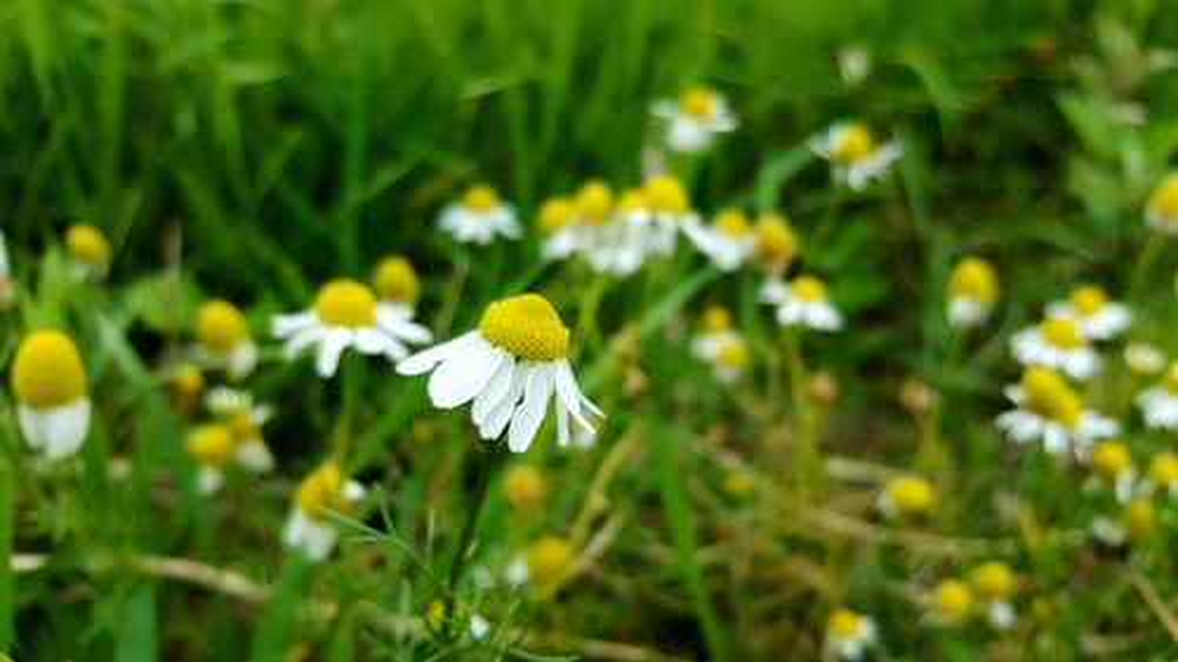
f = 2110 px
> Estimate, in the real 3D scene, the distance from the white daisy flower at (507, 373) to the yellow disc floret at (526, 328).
4 millimetres.
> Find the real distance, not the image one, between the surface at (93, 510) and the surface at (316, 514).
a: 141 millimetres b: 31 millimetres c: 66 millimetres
b
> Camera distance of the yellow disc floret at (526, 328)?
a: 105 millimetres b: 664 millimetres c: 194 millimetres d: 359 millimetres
c
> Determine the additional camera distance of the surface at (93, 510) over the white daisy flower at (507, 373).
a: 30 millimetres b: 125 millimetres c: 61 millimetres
c
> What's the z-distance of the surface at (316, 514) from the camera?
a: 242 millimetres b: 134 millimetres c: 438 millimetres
a
